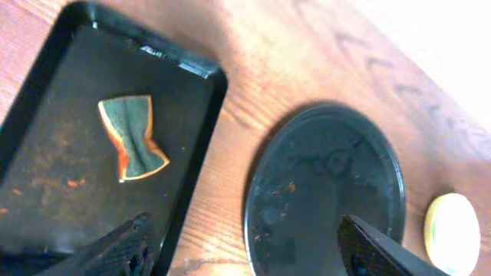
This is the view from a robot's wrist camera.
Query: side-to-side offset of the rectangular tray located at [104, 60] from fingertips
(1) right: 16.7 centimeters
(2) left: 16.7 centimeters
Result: (2) left: 16.7 centimeters
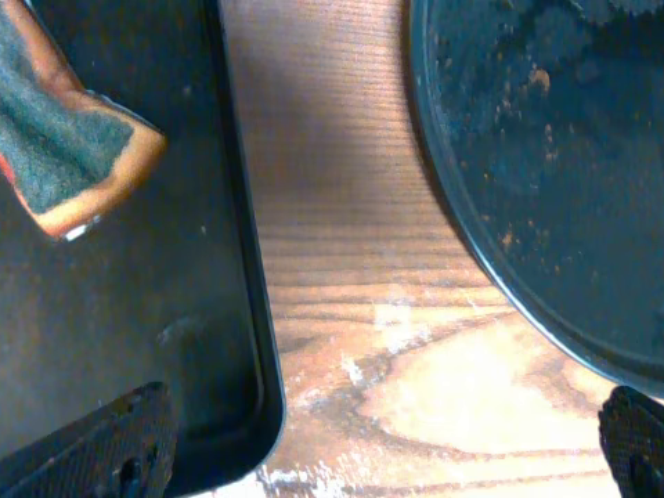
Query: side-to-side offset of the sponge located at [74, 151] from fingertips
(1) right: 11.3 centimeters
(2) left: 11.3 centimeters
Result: (2) left: 11.3 centimeters
